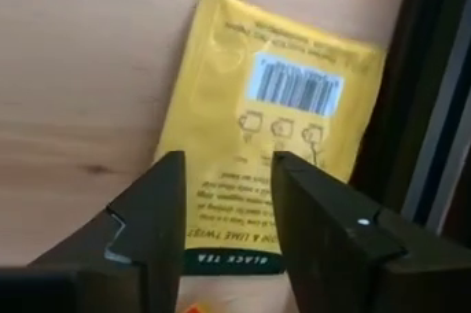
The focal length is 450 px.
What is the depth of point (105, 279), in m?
0.04
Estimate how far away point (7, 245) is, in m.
0.11
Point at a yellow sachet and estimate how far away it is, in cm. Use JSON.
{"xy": [278, 81], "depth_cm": 12.3}
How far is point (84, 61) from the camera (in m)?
0.10
